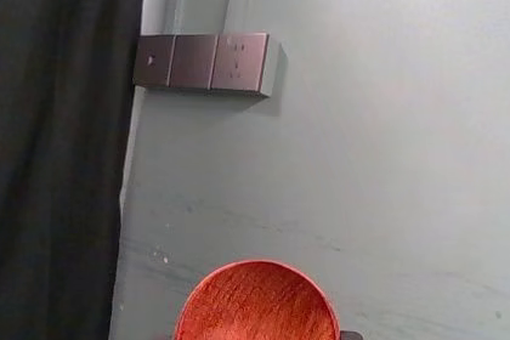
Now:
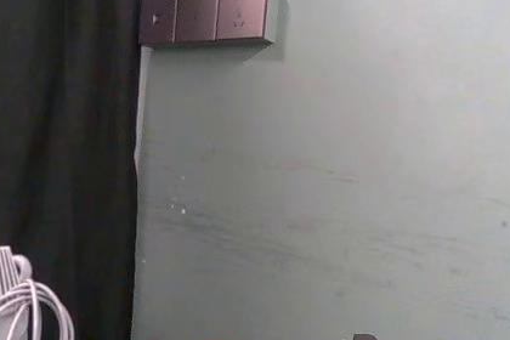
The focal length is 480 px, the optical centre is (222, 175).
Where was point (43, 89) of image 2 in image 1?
[29, 124]
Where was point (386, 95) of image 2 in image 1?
[382, 164]
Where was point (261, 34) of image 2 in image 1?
[257, 88]
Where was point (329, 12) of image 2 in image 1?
[329, 72]
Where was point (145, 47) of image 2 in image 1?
[138, 87]
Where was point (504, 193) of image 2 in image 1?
[500, 282]
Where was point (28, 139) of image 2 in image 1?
[9, 175]
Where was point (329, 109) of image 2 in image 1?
[322, 172]
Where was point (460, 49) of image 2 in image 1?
[462, 125]
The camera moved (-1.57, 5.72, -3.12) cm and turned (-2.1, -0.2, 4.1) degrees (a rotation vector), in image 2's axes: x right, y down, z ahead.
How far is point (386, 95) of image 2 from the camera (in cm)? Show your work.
Match in image 1: (382, 164)
Lens distortion: small
With the camera's turn undone = (382, 164) rotated by (2.1, 0.2, -4.1) degrees = (382, 135)
Parallax in y = 135 - 95 = 40 px
Pixels from centre = 135 - 175 = -40 px
Depth = (focal length * move down - pixels from centre * move ahead) / parallax = (480 * 5.72 - (-40) * (-3.12)) / 40 = (2745.6 - 124.8) / 40 = 2620.8 / 40 = 65.5 cm
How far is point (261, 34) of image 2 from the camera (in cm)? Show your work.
Match in image 1: (257, 88)
Lens distortion: small
With the camera's turn undone = (257, 88) rotated by (2.1, 0.2, -4.1) degrees = (252, 67)
Parallax in y = 67 - 34 = 33 px
Pixels from centre = 67 - 175 = -108 px
Depth = (focal length * move down - pixels from centre * move ahead) / parallax = (480 * 5.72 - (-108) * (-3.12)) / 33 = (2745.6 - 336.96) / 33 = 2408.64 / 33 = 73.0 cm
